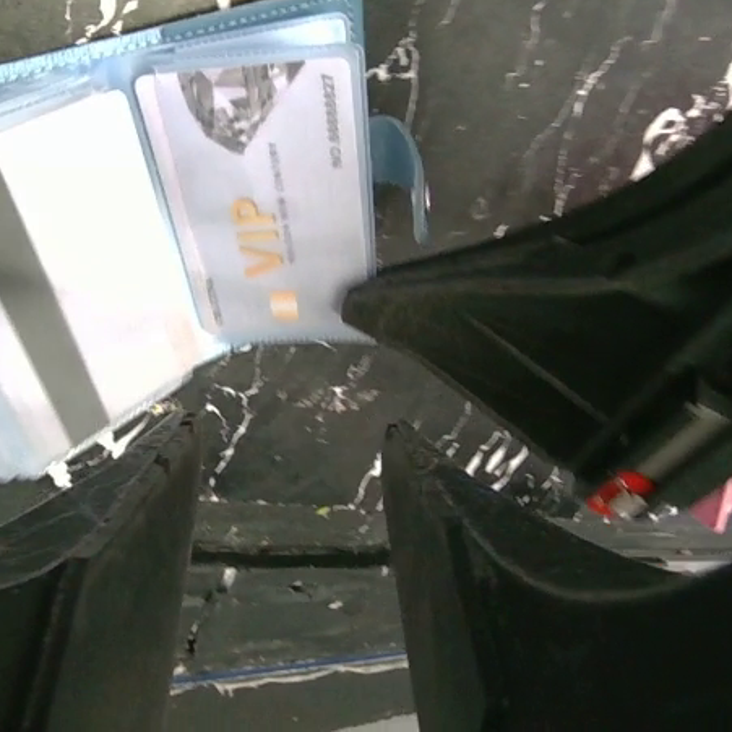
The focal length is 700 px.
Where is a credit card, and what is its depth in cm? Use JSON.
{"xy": [252, 124], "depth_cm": 17.7}
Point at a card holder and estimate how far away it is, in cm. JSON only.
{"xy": [4, 249], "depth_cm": 16.4}
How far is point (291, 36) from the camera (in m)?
0.182
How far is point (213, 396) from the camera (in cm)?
24.8
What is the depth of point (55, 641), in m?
0.062
